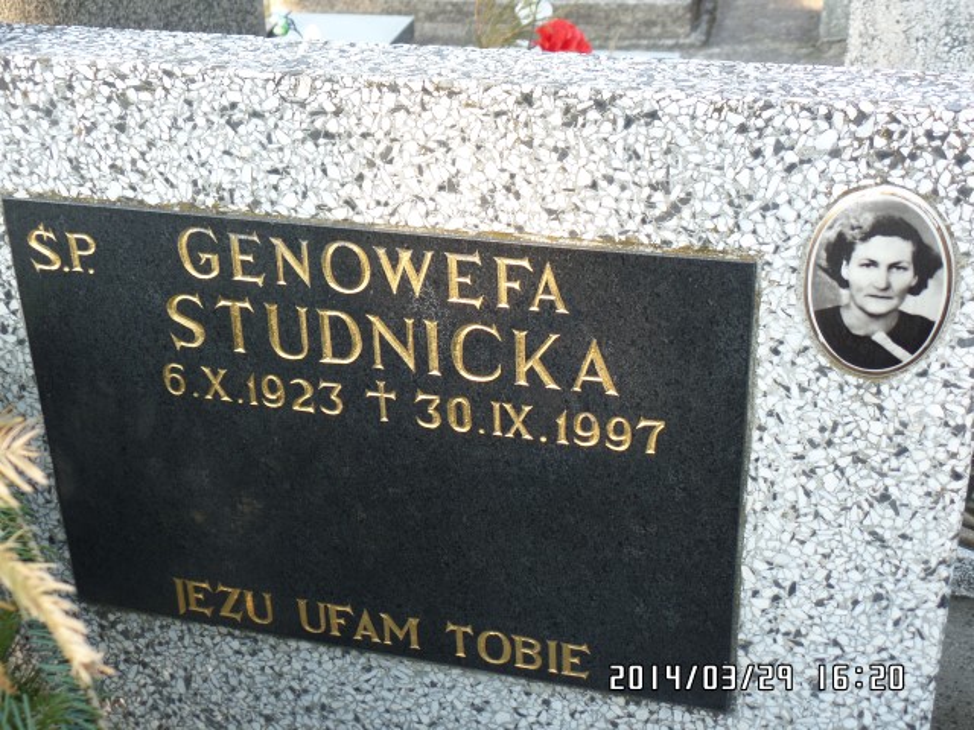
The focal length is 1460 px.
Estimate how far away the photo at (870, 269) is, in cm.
98.3
